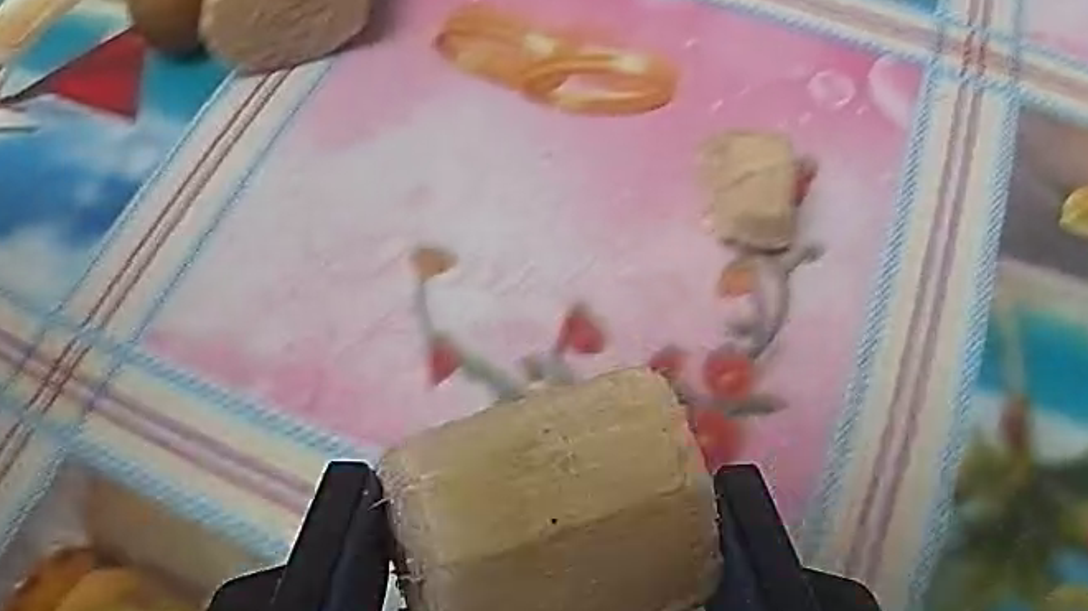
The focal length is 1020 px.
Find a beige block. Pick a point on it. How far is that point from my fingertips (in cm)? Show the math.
Where the fingertips would meet: at (539, 508), depth ≈ 12.9 cm
Beige block: at (553, 522), depth ≈ 10.0 cm
Forward = object depth − fingertip depth = 10.0 − 12.9 = -2.9 cm
Right of the fingertips ≈ 0.1 cm
Down from the fingertips ≈ -0.7 cm
Straight-line distance = √(forward² + right² + down²) = √((-2.9)² + 0.1² + (-0.7)²) = 3.0 cm
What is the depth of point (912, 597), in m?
0.147
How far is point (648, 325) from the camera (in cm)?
17.9
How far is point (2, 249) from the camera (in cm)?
19.2
